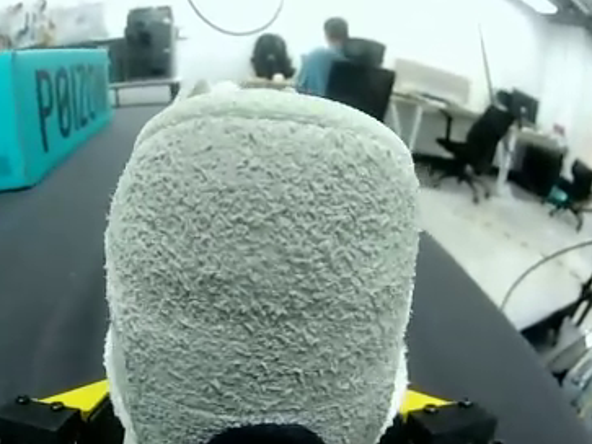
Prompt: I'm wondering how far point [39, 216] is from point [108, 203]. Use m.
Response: 0.07

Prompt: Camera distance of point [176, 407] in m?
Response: 0.06

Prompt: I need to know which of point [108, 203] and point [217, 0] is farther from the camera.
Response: point [217, 0]

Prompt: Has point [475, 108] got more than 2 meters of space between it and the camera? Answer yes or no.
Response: yes

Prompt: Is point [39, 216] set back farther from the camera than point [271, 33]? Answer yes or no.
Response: no

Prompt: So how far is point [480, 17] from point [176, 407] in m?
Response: 4.47

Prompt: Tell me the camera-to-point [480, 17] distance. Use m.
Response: 3.07

